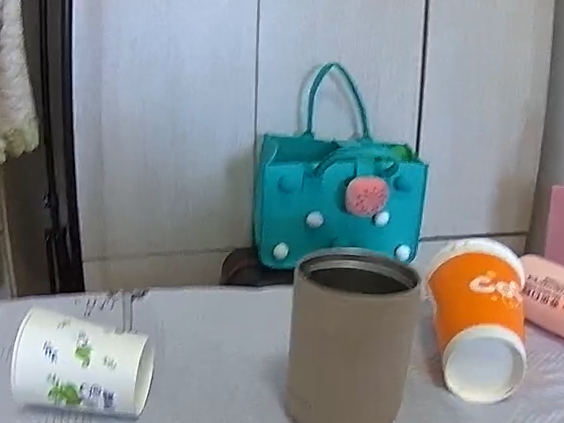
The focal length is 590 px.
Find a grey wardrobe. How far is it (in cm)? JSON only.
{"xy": [326, 7], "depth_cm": 101.8}
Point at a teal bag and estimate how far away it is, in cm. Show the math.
Location: (338, 200)
Opposite edges: (255, 165), (428, 170)
Size in the image = sqrt((428 - 255)**2 + (170 - 165)**2) = 173 px
Physical size ~ 29.5 cm
Depth = focal length * physical size / size in the image = 590 * 29.5 / 173 = 100.6 cm
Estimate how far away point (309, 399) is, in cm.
35.1
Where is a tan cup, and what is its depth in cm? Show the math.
Location: (350, 346)
Opposite edges: (289, 341), (411, 352)
Size in the image = sqrt((411 - 289)**2 + (352 - 341)**2) = 122 px
Physical size ~ 7.2 cm
Depth = focal length * physical size / size in the image = 590 * 7.2 / 122 = 34.8 cm
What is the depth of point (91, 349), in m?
0.341
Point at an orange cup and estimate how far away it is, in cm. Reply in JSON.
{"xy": [476, 323], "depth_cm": 39.4}
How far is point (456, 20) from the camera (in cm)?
109.5
